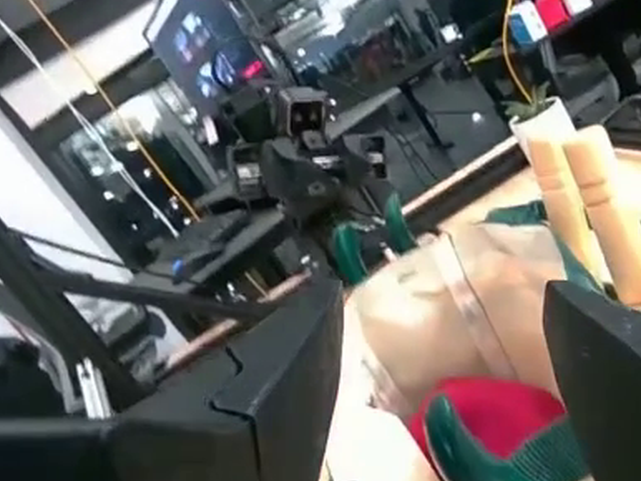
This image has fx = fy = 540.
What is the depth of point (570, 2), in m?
2.338
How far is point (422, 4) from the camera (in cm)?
385.1
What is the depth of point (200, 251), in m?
1.170
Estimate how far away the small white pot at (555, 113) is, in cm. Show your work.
True size ≈ 7.5 cm
Edges: (519, 141), (568, 114)
Size in pixels = √((568 - 519)² + (141 - 114)²) = 56 px
Distance = focal length × true size / size in pixels = 540 × 7.5 / 56 = 72.3 cm
